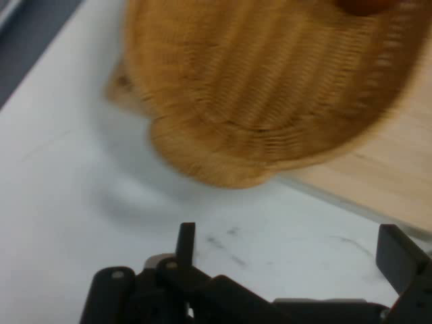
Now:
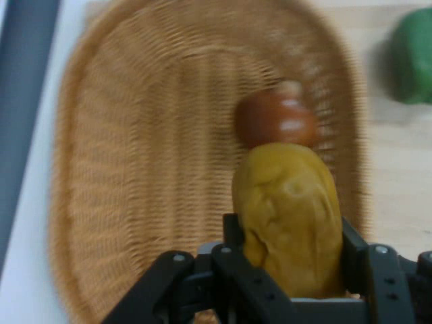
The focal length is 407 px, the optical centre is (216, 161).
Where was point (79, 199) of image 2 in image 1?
out of view
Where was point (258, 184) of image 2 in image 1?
out of view
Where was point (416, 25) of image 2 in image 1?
out of view
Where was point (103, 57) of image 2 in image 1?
out of view
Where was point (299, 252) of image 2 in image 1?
out of view
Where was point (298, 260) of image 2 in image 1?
out of view
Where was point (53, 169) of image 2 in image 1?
out of view
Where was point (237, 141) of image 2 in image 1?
out of view
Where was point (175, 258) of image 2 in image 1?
on the gripper
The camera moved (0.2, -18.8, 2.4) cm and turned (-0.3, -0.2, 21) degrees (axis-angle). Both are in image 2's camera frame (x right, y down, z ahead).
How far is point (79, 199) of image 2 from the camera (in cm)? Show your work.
In image 1: out of view, so can't triangulate
Depth by eye: about 36.3 cm
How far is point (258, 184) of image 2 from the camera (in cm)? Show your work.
In image 1: out of view, so can't triangulate
Depth by eye: about 15.4 cm
